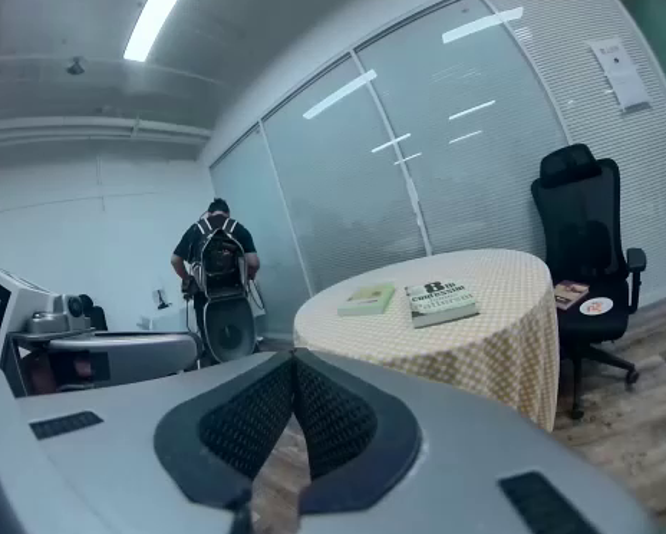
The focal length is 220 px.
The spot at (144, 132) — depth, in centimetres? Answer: Roughly 148.8 cm
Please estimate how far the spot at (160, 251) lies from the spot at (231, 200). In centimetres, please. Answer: Roughly 103.1 cm
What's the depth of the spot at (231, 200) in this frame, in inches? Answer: Roughly 90.0 in
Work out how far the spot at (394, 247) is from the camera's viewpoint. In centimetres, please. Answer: Roughly 158.0 cm
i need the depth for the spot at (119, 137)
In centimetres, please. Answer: Roughly 132.5 cm
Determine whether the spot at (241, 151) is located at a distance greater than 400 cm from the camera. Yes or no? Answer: No
